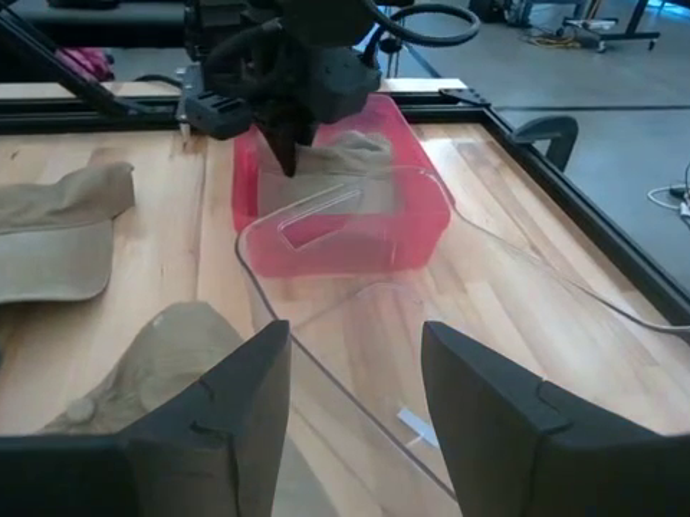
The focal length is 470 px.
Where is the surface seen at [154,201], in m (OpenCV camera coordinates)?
(-0.200, -0.059, 0.478)

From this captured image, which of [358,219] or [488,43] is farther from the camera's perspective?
[488,43]

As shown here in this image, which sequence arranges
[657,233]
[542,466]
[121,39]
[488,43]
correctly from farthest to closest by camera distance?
[488,43] → [657,233] → [121,39] → [542,466]

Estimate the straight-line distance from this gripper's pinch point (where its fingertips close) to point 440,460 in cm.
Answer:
21.3

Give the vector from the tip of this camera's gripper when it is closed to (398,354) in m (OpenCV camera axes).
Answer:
(0.036, 0.052, 0.241)

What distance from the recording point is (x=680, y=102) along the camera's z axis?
124.15 inches

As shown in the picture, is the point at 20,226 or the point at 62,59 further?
the point at 62,59

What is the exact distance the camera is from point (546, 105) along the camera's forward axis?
297.9 centimetres

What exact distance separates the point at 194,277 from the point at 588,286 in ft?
1.148

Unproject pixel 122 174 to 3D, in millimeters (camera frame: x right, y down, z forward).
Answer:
(-216, -82, 441)

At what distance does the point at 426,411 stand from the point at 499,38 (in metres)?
4.459

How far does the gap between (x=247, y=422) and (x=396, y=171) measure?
354mm

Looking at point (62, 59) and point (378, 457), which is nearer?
point (378, 457)

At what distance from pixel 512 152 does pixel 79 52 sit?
0.763m

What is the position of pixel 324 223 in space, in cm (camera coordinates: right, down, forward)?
(-1.7, -2.8, 37.0)

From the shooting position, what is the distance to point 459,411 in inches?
3.42

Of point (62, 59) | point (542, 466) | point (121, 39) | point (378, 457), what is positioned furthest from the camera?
point (121, 39)

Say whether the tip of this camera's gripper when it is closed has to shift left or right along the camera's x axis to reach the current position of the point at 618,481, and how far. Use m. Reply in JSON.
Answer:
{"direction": "right", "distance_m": 0.025}

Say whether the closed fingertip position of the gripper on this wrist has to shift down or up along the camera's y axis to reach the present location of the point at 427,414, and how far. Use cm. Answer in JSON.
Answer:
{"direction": "down", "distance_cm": 8.4}

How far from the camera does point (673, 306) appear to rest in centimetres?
40.5

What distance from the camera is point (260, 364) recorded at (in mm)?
78

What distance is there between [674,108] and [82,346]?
3.726 metres

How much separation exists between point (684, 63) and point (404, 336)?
15.190ft

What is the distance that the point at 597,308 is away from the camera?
1.344ft

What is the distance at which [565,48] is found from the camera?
13.024ft

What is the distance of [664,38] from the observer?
4.404m

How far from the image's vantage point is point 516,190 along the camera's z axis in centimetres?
55.4
